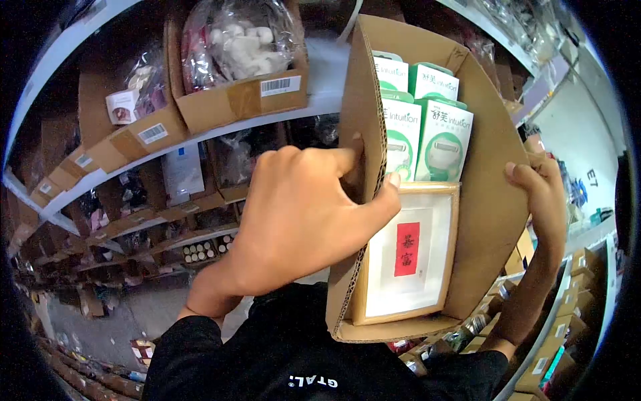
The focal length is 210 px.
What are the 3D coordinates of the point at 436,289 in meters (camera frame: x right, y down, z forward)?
(0.184, 0.134, 0.259)

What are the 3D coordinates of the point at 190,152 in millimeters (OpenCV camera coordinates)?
(-379, -148, 515)

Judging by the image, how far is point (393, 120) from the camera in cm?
22.3

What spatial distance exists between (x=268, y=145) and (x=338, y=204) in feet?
1.421

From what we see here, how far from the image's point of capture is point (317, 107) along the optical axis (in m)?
0.344

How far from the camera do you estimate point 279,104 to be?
1.006 ft

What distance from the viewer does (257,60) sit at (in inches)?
9.50

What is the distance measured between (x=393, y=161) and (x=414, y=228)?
9.2 centimetres

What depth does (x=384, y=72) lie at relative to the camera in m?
0.243

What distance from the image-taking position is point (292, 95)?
29.7cm

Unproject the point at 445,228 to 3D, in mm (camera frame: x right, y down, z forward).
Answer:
(182, 38, 251)

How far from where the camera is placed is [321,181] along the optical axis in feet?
0.377

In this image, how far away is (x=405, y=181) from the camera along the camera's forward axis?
0.251 m

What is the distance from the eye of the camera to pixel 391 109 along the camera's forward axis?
0.219 m
